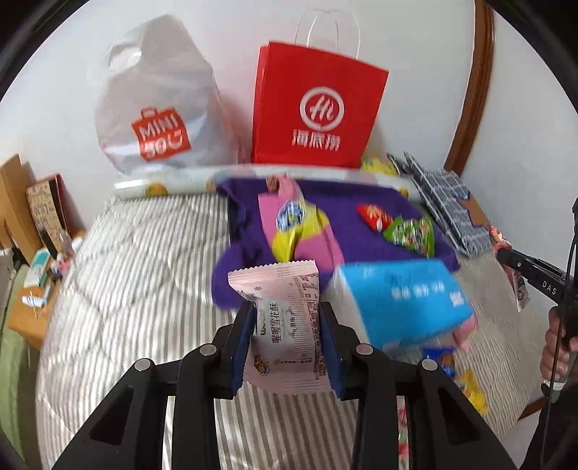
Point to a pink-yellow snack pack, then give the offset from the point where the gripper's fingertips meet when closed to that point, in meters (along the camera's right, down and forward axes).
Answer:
(299, 231), offset (0.015, -0.055, 0.094)

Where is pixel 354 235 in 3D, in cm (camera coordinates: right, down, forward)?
(10.4, -2.4, 32.2)

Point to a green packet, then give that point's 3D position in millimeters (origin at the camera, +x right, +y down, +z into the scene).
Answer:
(412, 231), at (194, -31, 298)

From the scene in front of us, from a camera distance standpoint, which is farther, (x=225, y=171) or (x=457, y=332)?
(x=225, y=171)

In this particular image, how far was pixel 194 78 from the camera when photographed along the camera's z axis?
0.756ft

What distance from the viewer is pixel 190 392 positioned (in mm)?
52

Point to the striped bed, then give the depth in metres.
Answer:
[137,253], 0.243 metres

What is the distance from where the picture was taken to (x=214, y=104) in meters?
0.285

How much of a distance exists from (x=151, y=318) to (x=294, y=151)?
36.5 centimetres

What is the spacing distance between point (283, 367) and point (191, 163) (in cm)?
34.6

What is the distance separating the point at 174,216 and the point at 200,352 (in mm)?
286

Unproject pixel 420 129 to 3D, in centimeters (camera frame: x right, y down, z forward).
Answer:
(41.7, -37.6, 51.4)

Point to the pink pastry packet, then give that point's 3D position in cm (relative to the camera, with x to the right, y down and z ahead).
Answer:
[285,325], at (0.0, 3.7, 10.6)

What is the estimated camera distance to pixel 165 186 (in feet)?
1.024

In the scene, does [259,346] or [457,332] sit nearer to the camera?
[259,346]

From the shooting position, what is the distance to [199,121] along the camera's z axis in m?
0.284

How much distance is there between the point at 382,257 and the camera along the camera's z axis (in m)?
0.294

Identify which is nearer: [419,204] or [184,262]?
[184,262]

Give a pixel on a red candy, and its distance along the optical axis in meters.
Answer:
(374,216), 0.332 meters

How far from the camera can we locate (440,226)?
15.80 inches

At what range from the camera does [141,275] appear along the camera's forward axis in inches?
8.72

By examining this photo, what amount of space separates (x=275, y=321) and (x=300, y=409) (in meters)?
0.106
